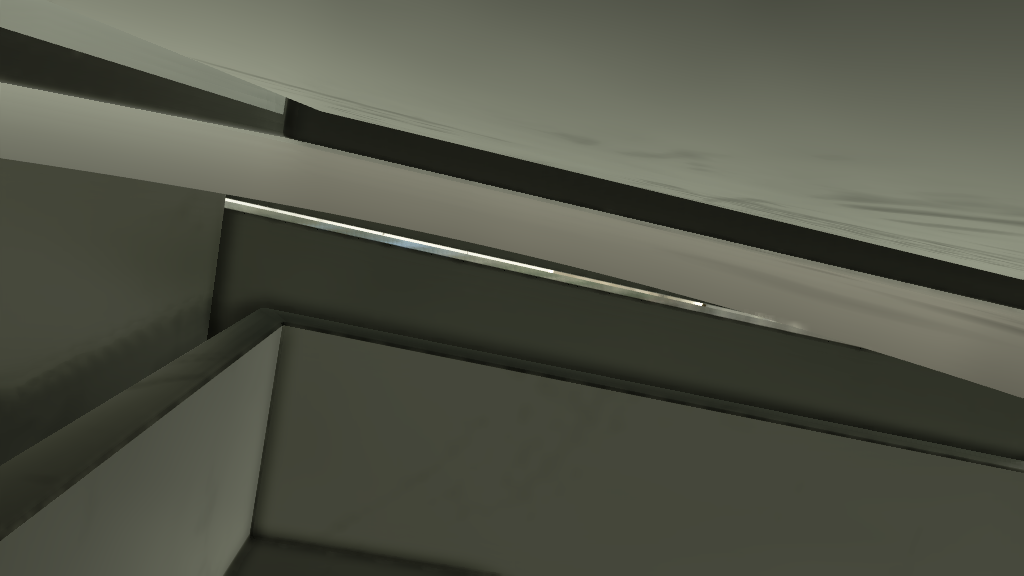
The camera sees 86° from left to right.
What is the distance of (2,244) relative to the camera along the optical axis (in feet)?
0.312

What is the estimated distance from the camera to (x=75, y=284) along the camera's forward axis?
11.6 cm

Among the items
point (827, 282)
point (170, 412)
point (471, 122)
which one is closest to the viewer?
point (827, 282)

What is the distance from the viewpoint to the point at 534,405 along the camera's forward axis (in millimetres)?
188

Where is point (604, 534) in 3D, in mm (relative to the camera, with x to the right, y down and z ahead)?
(34, 89, 199)

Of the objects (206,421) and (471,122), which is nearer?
(471,122)

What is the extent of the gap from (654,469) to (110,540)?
15.7 cm

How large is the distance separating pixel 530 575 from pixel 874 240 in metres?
0.159

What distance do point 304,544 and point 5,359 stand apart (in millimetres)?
121

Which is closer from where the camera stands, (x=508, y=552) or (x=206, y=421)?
(x=206, y=421)

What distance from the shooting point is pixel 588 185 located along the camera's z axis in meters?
0.186

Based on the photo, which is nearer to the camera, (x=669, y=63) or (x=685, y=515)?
(x=669, y=63)

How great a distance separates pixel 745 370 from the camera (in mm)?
202

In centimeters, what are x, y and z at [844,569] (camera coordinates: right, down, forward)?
(12.6, 10.7, 20.8)

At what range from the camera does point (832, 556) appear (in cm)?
20.7

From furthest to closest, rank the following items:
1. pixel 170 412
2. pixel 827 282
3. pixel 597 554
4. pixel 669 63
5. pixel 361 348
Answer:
1. pixel 597 554
2. pixel 361 348
3. pixel 170 412
4. pixel 827 282
5. pixel 669 63

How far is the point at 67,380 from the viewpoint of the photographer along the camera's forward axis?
0.120 metres

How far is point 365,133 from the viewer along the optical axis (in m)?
0.178

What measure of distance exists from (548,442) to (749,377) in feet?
0.259

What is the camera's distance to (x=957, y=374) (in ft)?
0.052

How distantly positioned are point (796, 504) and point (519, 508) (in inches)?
4.01

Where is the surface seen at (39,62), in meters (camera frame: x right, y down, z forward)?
(-0.066, -0.032, 0.077)

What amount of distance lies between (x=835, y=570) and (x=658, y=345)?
11.1cm
